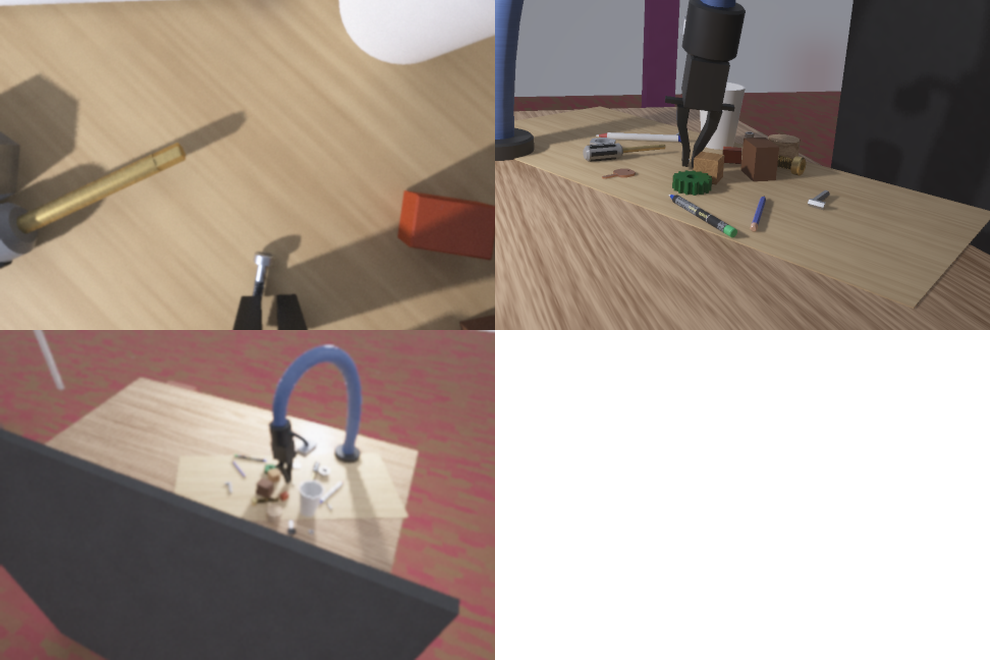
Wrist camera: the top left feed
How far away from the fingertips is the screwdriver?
0.093 metres
